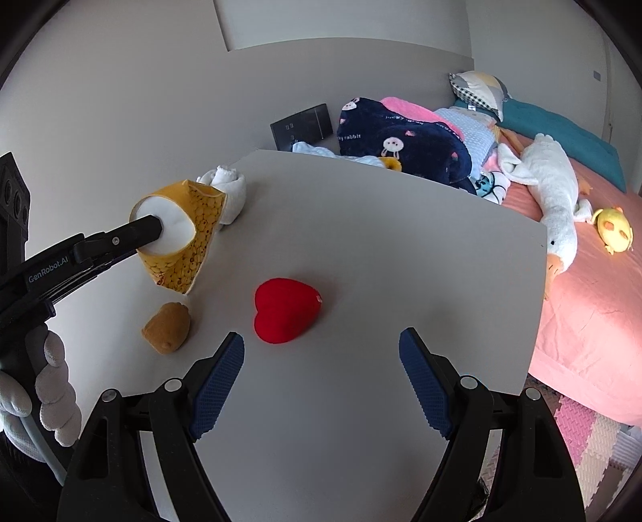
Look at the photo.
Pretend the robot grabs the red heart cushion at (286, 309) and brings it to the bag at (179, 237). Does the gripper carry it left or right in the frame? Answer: Left
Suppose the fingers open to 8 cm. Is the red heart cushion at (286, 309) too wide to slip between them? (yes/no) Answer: No
